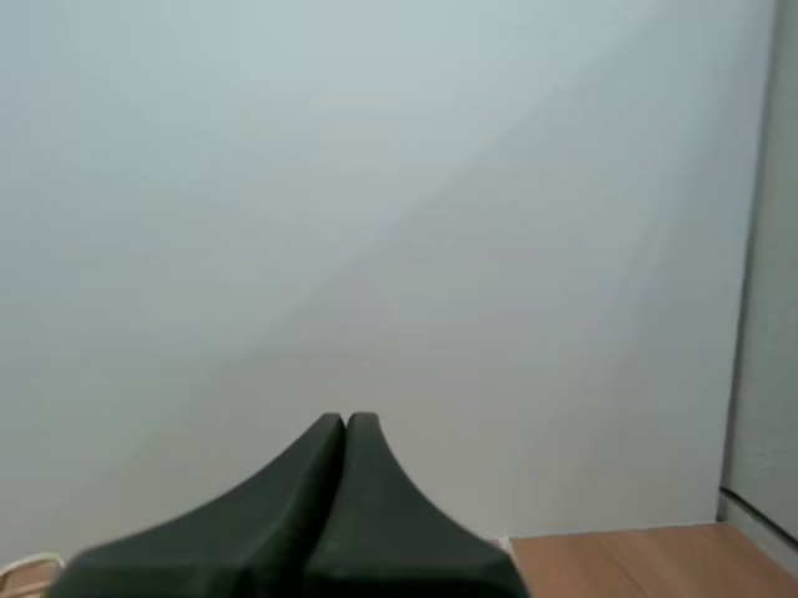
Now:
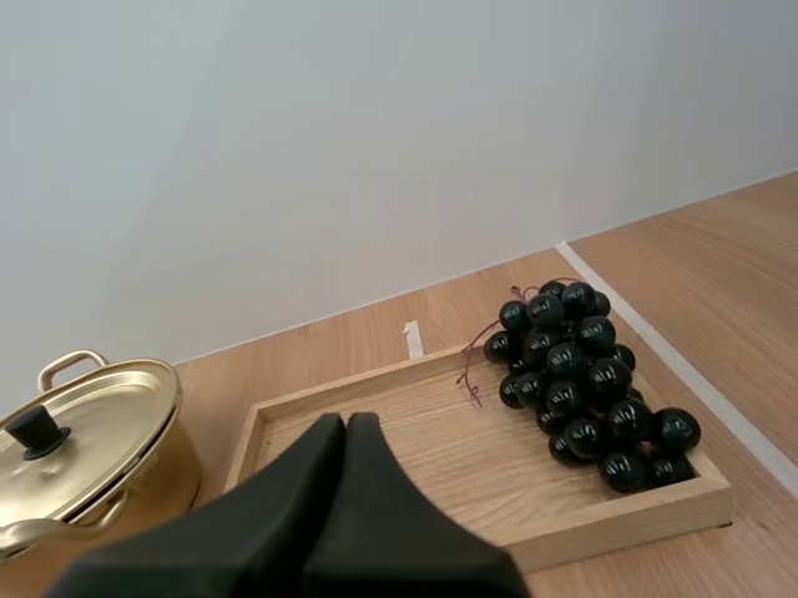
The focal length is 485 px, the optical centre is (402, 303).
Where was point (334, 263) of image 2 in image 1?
hidden
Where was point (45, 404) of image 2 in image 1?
out of view
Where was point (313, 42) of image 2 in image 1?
[319, 355]
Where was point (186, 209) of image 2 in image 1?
[175, 451]
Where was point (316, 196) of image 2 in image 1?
hidden
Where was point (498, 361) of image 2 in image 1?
out of view
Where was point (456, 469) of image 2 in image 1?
out of view
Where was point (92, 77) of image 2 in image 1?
[139, 344]
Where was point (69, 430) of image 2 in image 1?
out of view
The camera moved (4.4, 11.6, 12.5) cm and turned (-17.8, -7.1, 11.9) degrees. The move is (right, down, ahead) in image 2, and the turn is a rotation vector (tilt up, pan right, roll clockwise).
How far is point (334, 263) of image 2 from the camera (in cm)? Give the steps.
Same point in image 1: hidden, so can't triangulate
Depth ≈ 47.8 cm
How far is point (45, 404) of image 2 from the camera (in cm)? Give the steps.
Same point in image 1: out of view, so can't triangulate
Depth ≈ 36.3 cm
